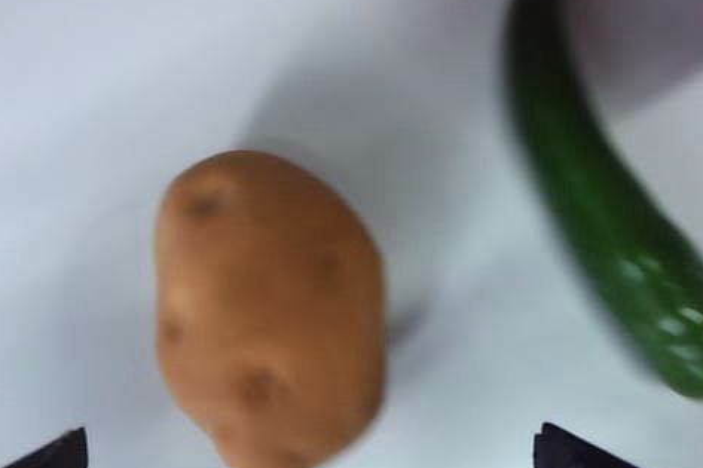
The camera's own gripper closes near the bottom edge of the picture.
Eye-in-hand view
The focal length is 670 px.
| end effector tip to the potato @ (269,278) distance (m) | 0.043 |
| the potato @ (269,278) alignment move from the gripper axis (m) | left by 0.010 and up by 0.024 |
